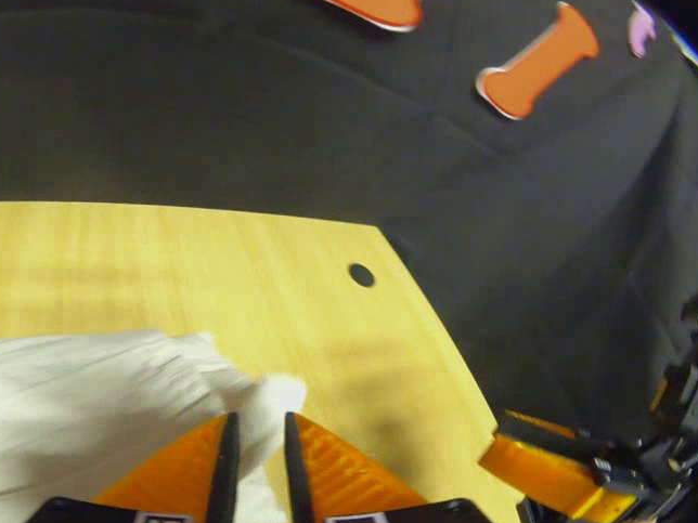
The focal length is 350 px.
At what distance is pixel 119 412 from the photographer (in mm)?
226

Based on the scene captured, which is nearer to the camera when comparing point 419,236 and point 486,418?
point 486,418

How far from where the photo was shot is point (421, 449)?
1.347 feet

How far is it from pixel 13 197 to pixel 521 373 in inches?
43.23

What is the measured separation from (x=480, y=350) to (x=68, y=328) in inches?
33.52

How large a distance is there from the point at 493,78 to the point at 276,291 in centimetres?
49.9

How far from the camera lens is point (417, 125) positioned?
0.49 metres

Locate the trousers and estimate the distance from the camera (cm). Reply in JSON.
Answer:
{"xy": [46, 418], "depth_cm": 17.7}

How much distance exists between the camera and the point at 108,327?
30.2cm

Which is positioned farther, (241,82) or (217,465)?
(241,82)

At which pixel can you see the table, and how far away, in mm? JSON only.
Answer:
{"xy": [67, 256], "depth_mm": 335}

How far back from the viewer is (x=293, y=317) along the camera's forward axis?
1.550ft

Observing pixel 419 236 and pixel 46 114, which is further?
pixel 419 236

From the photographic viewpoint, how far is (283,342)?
430 mm

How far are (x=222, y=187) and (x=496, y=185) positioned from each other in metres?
0.57

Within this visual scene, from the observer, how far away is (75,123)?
10.89 inches

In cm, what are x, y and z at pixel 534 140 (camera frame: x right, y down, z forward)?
(39.3, -27.5, 59.3)

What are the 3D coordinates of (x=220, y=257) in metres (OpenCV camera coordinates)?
(-0.190, -0.009, 0.490)

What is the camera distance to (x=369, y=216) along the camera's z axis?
695 mm
